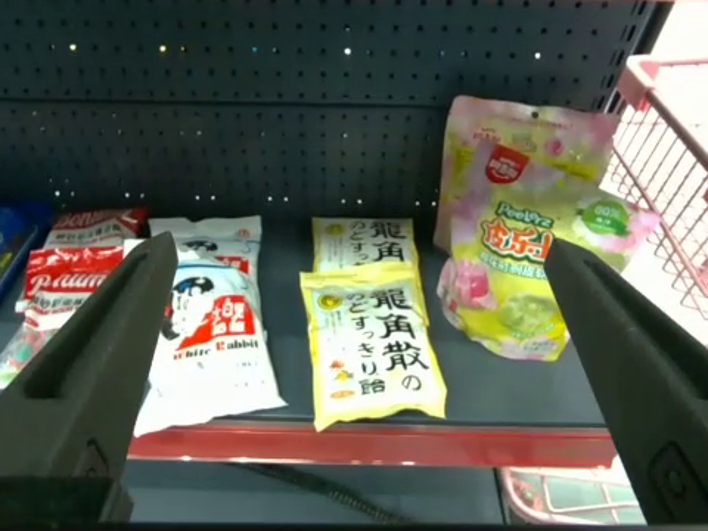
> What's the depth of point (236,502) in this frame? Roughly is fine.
72 cm.
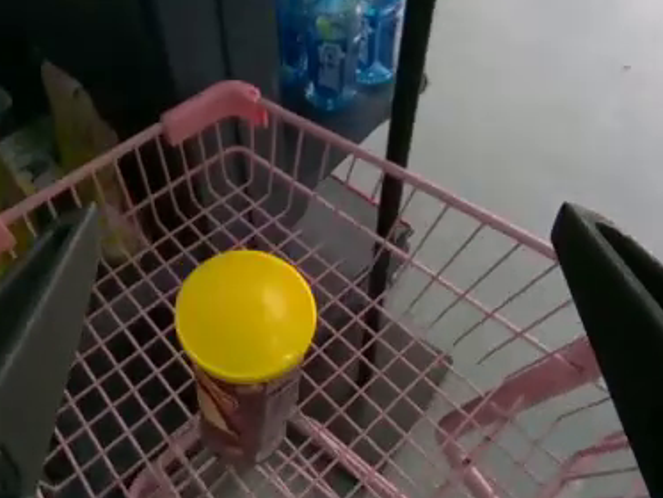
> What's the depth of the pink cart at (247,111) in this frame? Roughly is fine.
50 cm.
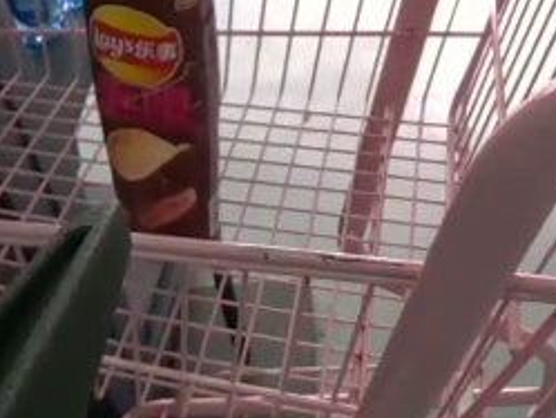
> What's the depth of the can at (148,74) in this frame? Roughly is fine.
39 cm.
